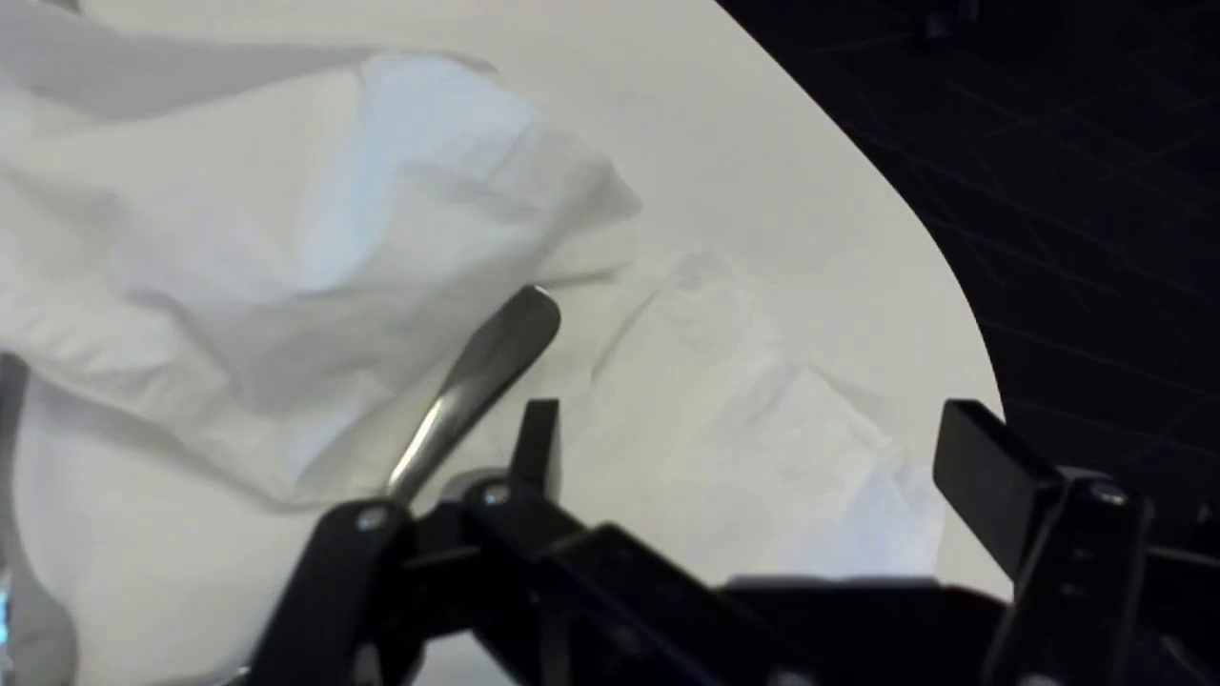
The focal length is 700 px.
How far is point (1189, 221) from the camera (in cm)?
196.0
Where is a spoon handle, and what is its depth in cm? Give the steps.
Pixel: (477, 380)
Opposite edges: (388, 478), (549, 296)
Span in pixels = √((549 − 388)² + (478 − 296)²) = 243 px
True span ≈ 6.4 cm
Depth = focal length × true span / span in pixels = 700 × 6.4 / 243 = 18.4 cm
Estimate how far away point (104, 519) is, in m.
0.150
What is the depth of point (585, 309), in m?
0.205
